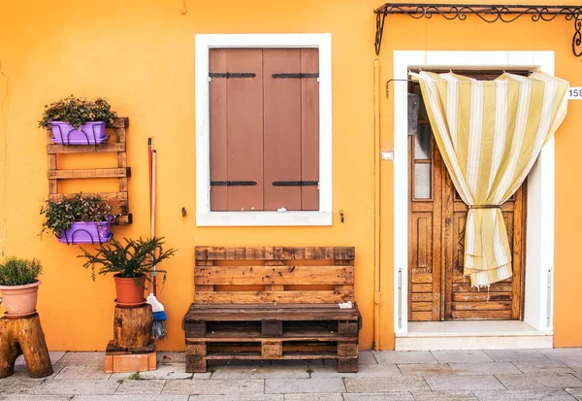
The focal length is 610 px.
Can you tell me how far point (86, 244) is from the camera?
5605 mm

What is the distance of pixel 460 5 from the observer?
5473 millimetres

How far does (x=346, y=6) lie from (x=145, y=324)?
335cm

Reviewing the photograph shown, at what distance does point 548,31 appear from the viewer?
5.69 metres

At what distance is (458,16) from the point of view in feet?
18.4

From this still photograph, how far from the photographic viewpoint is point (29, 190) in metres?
5.62

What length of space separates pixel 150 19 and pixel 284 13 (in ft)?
4.01

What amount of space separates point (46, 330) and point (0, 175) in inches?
58.9

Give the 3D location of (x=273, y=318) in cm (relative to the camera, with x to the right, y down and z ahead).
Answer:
(-15, 99, 512)

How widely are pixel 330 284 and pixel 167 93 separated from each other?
2302 millimetres

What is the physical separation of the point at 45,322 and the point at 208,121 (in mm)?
2406

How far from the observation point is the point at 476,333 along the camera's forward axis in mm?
5656

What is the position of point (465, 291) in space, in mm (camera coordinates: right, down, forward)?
(1722, 902, 6047)

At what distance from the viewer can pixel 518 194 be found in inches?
236

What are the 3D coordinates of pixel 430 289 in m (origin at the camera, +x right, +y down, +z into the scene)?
(1.37, 0.88, 6.03)

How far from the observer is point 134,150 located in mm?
5621

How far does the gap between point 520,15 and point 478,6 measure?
42 cm

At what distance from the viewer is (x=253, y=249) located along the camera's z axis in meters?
5.59
